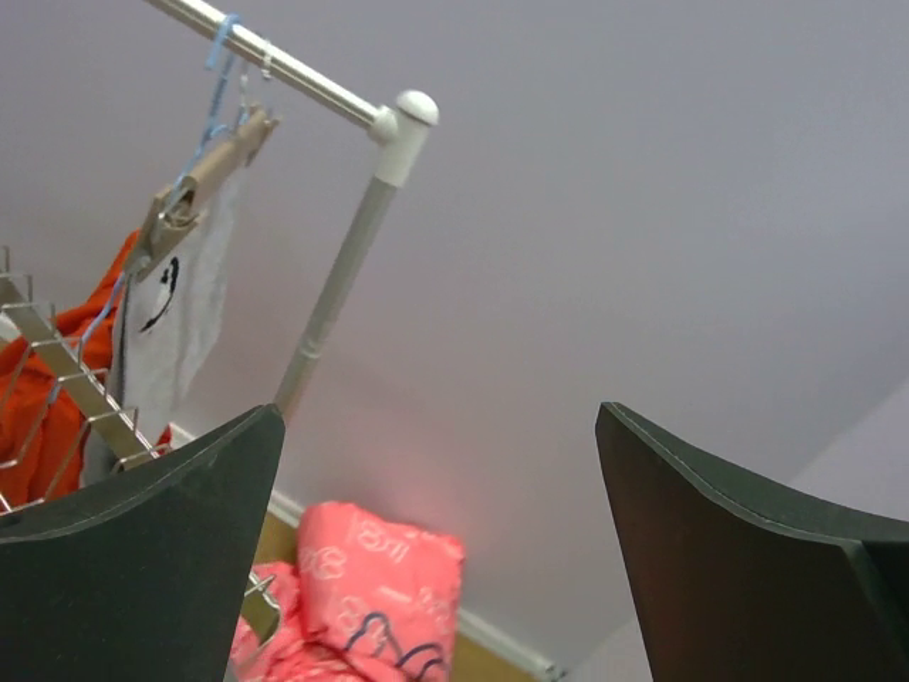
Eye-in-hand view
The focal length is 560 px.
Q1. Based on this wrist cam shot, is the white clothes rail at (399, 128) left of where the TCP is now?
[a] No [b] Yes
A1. [b] Yes

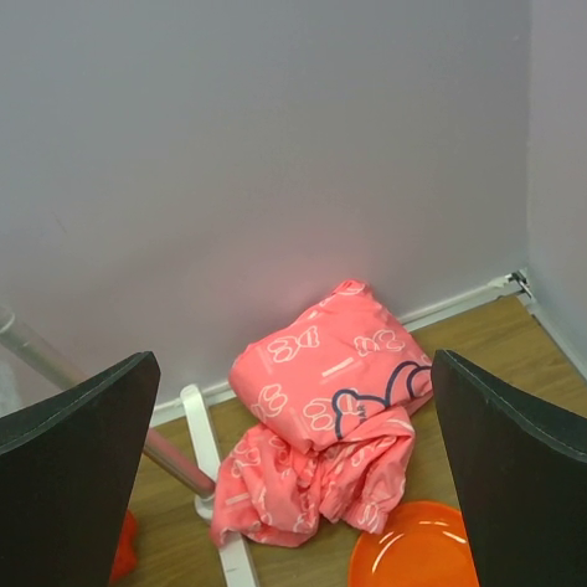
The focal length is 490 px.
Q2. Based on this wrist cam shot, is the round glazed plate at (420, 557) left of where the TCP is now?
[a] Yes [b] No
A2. [b] No

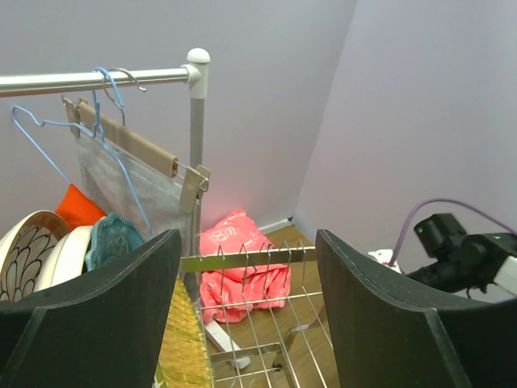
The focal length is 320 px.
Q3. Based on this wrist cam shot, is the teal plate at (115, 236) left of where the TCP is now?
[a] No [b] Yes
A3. [b] Yes

